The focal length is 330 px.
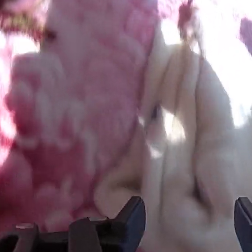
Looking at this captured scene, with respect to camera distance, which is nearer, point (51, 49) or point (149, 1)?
point (51, 49)

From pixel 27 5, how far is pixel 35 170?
103mm

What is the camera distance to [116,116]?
248 millimetres

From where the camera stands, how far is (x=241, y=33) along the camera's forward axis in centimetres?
55.2

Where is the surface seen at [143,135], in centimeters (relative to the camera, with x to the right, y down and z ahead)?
(1.3, 0.7, 25.5)

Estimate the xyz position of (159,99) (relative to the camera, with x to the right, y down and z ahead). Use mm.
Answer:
(27, -22, 276)

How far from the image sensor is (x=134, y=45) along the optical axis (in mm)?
287

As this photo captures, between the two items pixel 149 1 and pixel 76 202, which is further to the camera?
pixel 149 1

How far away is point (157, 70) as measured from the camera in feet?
0.956

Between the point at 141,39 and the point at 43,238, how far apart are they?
9.15 inches

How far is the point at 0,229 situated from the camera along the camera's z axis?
0.159m

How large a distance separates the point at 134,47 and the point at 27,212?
0.173 m

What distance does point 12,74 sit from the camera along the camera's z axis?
182mm

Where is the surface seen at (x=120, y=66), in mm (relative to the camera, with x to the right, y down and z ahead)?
(-5, -47, 264)

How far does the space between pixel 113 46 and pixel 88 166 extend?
0.337 ft

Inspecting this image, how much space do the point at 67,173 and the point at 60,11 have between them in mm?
111

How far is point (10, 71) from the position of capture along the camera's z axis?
0.181 meters

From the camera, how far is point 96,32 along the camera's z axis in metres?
0.251

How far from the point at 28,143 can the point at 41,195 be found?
2.9 centimetres

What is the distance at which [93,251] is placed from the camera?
84 millimetres
